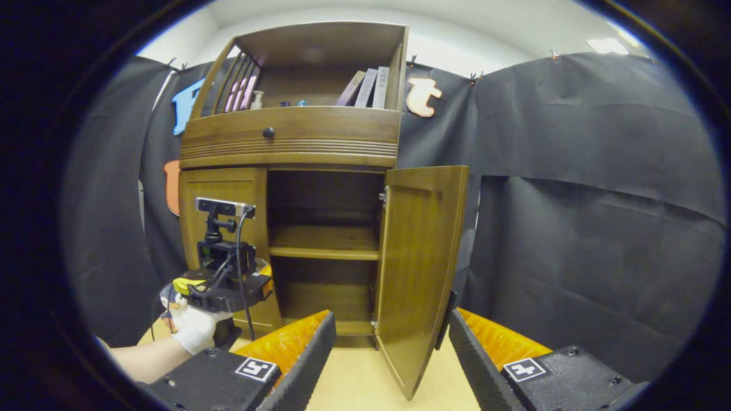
The point at (285, 91) and the drawer knob at (268, 132): which one is nearer to the camera?
(a) the drawer knob at (268, 132) (b) the point at (285, 91)
(a) the drawer knob at (268, 132)
If you measured from the camera, would the wooden shoe cabinet at (292, 143) or the point at (427, 102) be closer?
(a) the point at (427, 102) (b) the wooden shoe cabinet at (292, 143)
(b) the wooden shoe cabinet at (292, 143)
From the camera, how far is the point at (476, 192)?
(a) 44.0 inches (b) 20.4 inches
(a) 44.0 inches
How far off is the point at (258, 81) from whoever took this picture?
(a) 14.0 inches (b) 64.5 inches (c) 30.1 inches (d) 6.6 inches
(c) 30.1 inches
